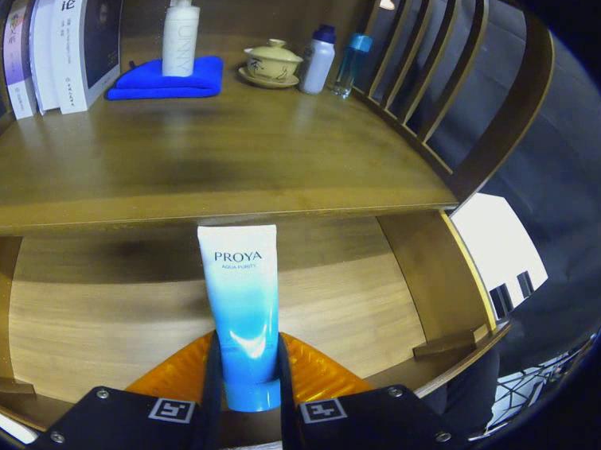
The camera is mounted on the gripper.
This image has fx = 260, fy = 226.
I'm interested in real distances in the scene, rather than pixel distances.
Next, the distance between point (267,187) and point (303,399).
~0.155 m
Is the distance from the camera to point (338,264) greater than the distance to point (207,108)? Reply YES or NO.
YES
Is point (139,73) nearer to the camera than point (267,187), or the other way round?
point (267,187)
